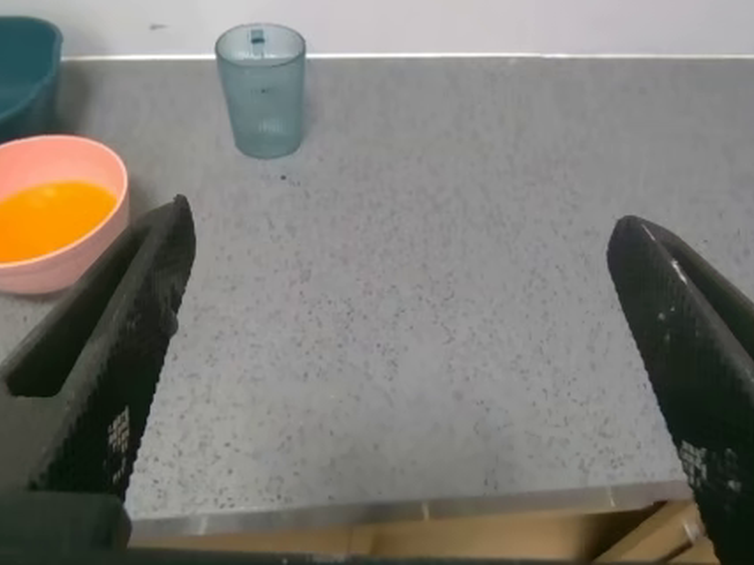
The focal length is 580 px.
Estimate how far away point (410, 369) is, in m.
0.43
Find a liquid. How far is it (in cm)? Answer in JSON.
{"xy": [48, 214], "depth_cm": 49.1}
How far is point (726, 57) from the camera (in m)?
0.77
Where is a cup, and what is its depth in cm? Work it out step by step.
Location: (260, 50)
Opposite edges: (260, 23), (260, 158)
Apparent size = 158 - 23 = 135 px
Actual size ~ 13.1 cm
Distance = focal length * actual size / apparent size = 580 * 13.1 / 135 = 56.3 cm
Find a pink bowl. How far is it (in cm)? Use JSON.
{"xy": [29, 161], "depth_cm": 48.6}
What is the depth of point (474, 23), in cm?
71.6
